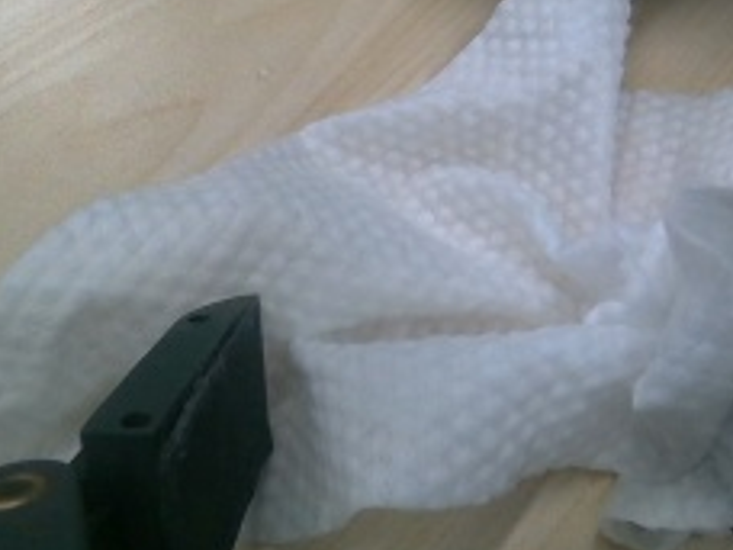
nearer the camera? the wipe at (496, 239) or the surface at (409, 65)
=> The wipe at (496, 239)
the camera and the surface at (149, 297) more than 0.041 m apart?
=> Yes
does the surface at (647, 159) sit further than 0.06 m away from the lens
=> Yes
